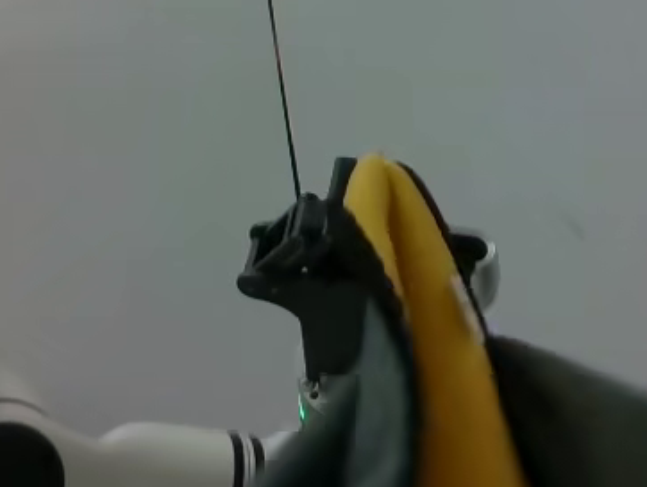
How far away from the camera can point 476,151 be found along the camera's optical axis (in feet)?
3.019

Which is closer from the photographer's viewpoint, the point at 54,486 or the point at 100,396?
the point at 54,486

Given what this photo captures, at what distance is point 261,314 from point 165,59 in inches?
9.08

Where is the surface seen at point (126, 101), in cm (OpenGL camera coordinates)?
(-16.6, 12.0, -91.4)

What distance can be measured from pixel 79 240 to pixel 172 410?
0.158 meters

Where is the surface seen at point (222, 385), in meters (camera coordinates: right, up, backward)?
(-0.081, -0.114, -0.889)

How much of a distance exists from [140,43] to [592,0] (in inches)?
15.63

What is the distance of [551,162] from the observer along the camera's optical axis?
92.3cm

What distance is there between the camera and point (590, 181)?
923 mm

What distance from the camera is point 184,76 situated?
918 millimetres

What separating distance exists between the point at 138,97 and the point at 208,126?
63mm

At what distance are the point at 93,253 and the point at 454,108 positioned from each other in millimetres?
327

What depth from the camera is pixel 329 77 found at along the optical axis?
92.2 centimetres

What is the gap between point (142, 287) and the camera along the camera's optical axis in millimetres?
898

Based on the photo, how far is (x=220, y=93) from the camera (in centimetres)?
91.7

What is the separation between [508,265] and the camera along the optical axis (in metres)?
0.911

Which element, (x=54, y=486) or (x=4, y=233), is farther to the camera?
(x=4, y=233)

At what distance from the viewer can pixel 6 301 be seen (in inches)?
35.22

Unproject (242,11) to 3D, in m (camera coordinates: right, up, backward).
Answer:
(-0.070, 0.199, -0.925)

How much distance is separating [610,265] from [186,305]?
35.8 cm

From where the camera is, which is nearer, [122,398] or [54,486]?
[54,486]
